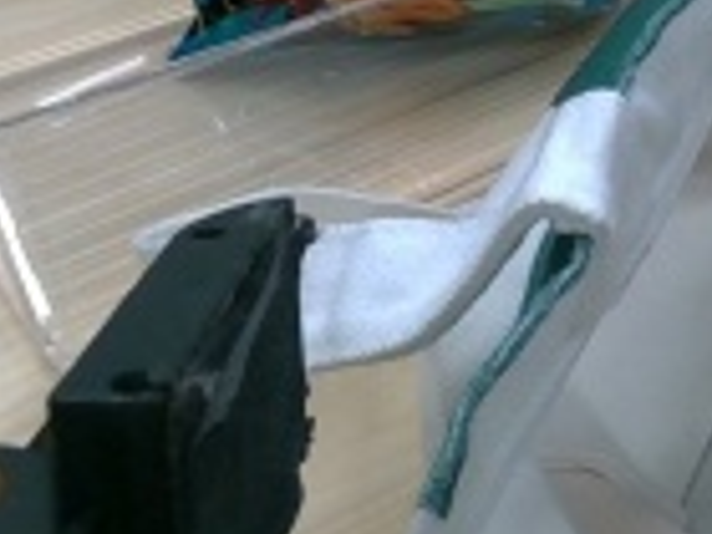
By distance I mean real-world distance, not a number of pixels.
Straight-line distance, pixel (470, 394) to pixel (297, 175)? 24.0 centimetres
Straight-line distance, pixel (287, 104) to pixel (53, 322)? 11.8 centimetres
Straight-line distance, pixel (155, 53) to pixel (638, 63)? 27.9 centimetres
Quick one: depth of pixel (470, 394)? 11.7 centimetres
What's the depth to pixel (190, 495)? 7.5 centimetres
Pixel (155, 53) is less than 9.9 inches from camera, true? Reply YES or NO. NO
